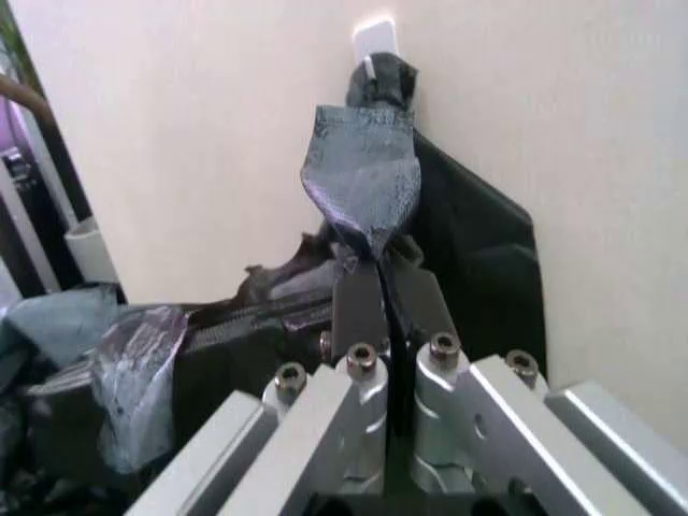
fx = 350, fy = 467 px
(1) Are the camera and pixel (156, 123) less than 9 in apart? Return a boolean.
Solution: False
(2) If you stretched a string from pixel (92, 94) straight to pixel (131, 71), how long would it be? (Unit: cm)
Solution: approx 10 cm
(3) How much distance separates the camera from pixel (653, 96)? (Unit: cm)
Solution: Looks like 32 cm.
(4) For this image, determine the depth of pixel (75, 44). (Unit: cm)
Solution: 56 cm.
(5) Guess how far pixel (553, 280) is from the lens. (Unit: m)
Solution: The depth is 0.40 m.
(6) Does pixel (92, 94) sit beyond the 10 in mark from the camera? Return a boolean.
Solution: True
